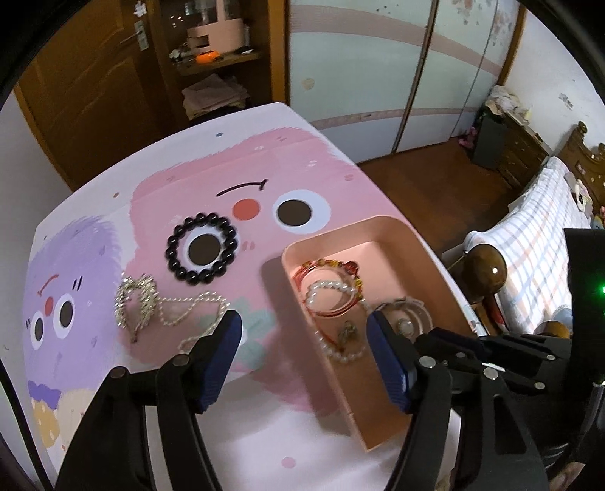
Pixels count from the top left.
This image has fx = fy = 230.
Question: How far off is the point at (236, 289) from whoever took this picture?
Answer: Somewhere near 22.1 centimeters.

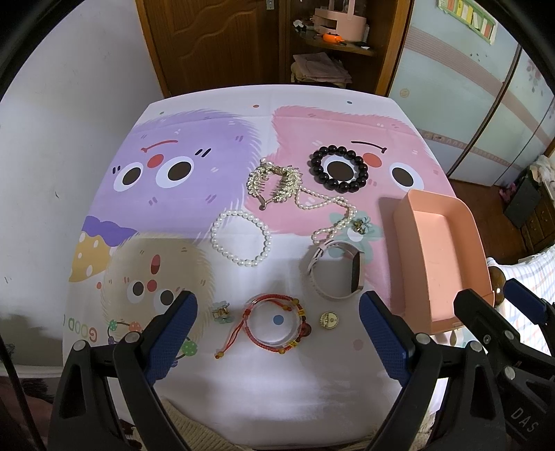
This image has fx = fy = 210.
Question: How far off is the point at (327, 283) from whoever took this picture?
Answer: Somewhere near 22.1 centimeters.

